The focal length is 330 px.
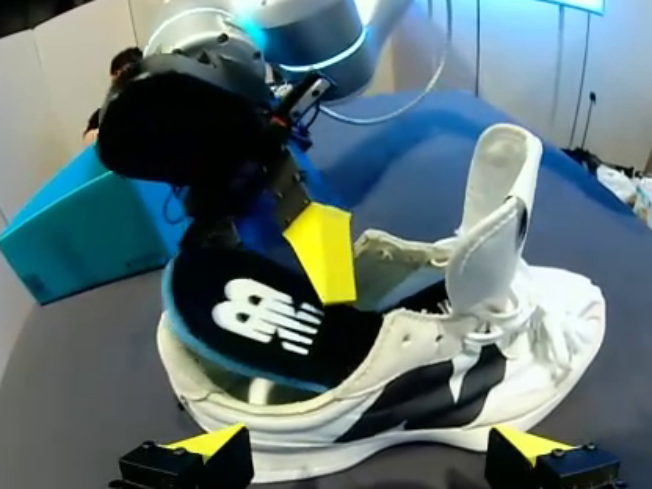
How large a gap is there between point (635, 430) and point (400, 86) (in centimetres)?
216.4

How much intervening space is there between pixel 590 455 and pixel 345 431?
10.9 centimetres

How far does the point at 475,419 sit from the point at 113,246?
1.363 feet

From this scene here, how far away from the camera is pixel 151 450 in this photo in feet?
0.220

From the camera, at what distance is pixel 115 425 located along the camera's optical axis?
0.711ft

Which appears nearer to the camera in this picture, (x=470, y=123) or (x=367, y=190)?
(x=367, y=190)

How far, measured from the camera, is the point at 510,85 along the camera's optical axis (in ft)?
5.805

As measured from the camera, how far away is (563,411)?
0.539ft

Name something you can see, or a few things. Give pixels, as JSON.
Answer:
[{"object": "white tongue", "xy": [500, 195]}]

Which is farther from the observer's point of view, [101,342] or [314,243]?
[101,342]

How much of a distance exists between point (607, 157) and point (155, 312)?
2938mm

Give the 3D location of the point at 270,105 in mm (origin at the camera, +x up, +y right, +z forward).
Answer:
(75, -31, 167)

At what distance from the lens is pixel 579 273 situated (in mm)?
261

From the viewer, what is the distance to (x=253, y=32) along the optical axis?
0.220 m

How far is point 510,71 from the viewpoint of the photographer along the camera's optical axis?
67.33 inches

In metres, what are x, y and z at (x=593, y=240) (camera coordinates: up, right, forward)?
(0.020, 0.308, 0.297)

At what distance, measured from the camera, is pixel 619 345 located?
0.620ft
